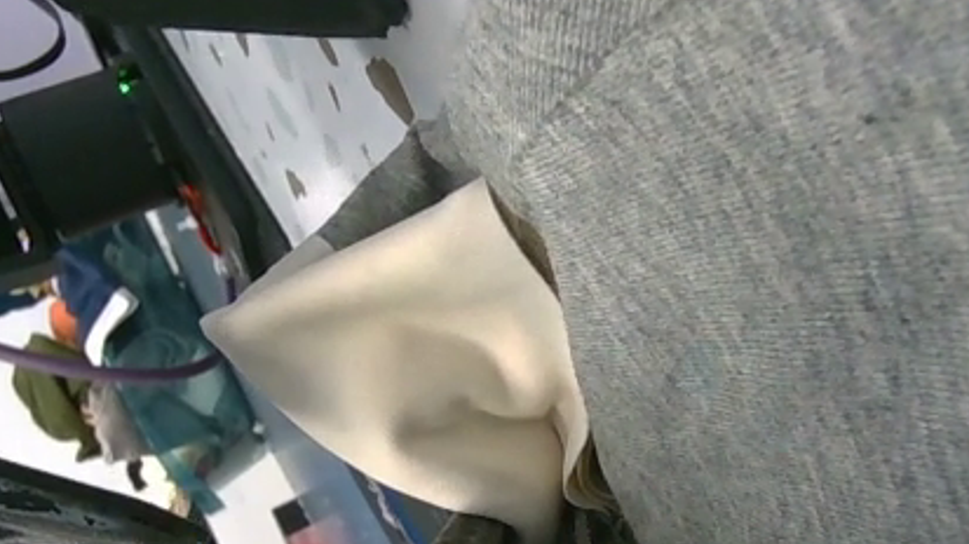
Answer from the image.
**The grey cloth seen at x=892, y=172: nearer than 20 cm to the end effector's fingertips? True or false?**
true

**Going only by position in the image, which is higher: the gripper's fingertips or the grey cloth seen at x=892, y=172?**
the grey cloth seen at x=892, y=172

